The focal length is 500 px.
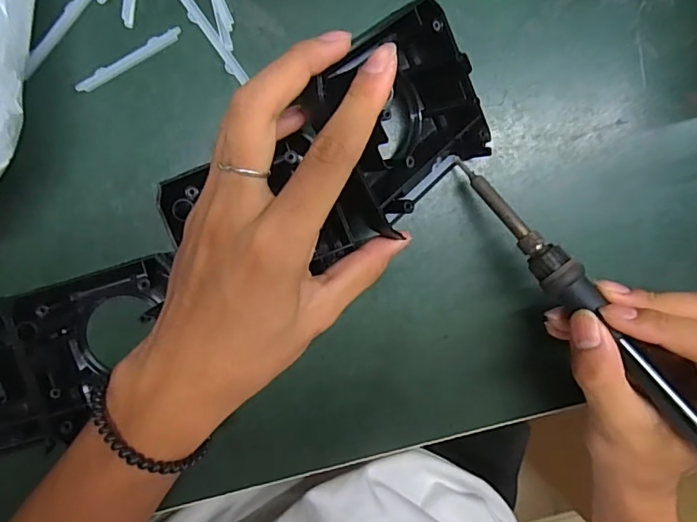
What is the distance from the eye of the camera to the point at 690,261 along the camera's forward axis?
12.41 inches

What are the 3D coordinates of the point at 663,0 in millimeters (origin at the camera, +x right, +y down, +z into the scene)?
(184, -152, 301)

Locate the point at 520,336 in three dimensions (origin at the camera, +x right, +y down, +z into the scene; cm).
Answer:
(10.6, 4.7, 31.0)

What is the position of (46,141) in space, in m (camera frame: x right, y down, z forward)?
(-0.171, -0.067, 0.277)

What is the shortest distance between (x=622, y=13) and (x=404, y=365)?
244mm

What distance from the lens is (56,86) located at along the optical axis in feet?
0.899

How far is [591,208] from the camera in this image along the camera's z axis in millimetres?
308

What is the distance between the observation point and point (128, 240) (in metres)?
0.284

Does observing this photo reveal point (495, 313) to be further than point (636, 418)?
Yes

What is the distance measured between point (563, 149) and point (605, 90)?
1.66 inches

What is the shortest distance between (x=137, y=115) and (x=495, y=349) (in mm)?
254

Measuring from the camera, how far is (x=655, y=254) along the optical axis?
314 mm

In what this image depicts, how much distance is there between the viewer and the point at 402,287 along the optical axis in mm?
304

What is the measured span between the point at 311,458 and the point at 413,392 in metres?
0.075

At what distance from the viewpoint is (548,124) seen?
0.988 feet

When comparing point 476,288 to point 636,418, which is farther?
point 476,288

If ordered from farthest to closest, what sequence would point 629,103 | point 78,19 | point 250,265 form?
point 629,103, point 78,19, point 250,265

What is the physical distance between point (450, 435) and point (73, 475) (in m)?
0.207

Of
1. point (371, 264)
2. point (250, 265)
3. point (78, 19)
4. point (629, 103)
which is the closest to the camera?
point (250, 265)

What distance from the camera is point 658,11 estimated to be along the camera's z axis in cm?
30.2

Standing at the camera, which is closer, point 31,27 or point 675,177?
point 31,27

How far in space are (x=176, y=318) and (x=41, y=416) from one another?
4.68 inches

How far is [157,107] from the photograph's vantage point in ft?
0.933
